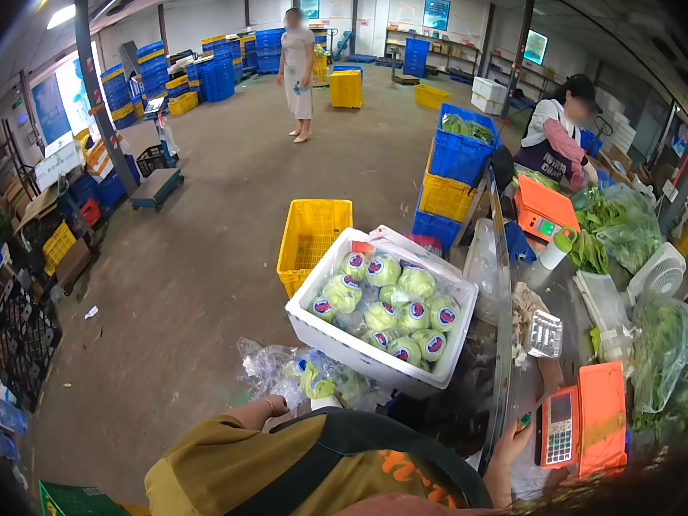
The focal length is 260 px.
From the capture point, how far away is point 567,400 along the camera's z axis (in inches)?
16.10

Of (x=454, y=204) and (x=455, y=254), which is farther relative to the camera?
(x=455, y=254)

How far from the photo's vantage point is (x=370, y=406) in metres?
0.97

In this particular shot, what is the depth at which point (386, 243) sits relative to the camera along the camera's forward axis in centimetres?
103.5

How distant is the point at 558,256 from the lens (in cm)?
71.1

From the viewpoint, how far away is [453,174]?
1.37 m

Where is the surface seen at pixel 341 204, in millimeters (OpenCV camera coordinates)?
(-15, -343, 1680)

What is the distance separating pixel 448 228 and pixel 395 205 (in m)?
0.56

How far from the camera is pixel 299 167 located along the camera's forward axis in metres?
2.52

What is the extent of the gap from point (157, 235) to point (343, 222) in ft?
5.27

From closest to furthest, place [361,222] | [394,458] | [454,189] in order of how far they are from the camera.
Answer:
[394,458], [454,189], [361,222]

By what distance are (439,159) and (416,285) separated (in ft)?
2.63

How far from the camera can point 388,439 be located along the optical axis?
0.26m

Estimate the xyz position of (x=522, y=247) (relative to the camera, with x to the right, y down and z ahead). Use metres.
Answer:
(0.636, -0.039, 0.786)

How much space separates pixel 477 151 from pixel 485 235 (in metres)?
0.49

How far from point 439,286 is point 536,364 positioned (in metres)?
0.50

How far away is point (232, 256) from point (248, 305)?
0.43 m

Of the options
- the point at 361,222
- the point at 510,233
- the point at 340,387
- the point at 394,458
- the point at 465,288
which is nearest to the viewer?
the point at 394,458

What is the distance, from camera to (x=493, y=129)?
1.38 m

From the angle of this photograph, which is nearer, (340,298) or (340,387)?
(340,298)

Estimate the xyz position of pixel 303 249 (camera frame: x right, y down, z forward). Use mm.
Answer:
(-273, -57, 1786)

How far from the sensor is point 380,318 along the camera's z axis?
3.095ft
